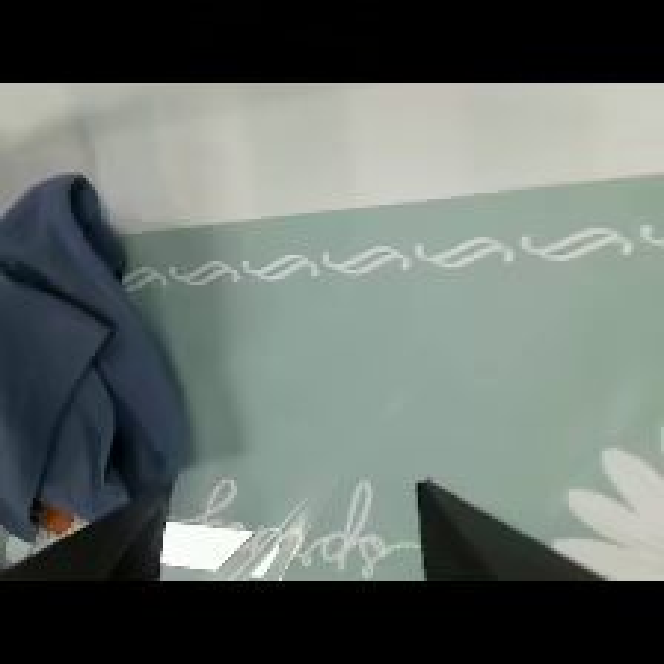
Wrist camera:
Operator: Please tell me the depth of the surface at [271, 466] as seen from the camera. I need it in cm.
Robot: approximately 31.1 cm
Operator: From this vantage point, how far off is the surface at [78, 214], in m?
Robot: approximately 0.295 m
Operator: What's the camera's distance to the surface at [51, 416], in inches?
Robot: approximately 12.3 in
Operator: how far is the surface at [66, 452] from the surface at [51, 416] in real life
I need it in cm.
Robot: approximately 2.0 cm
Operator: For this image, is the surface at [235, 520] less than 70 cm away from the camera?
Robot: yep
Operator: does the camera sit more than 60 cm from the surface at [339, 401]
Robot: nope
